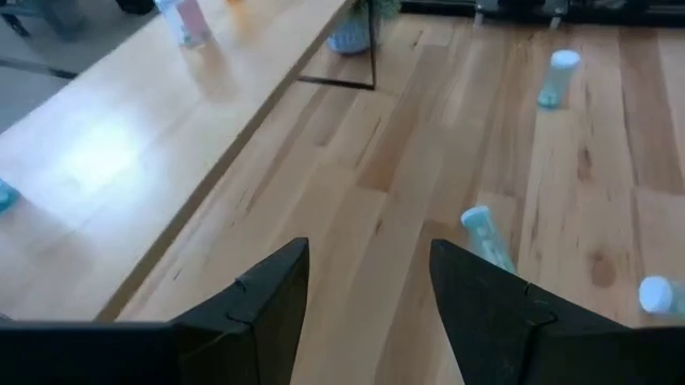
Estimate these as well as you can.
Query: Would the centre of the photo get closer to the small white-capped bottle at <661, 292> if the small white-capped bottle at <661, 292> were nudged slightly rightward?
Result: no
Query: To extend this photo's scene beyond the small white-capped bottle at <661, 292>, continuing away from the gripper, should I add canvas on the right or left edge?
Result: right
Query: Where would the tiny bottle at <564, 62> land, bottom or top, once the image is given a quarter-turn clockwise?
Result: bottom
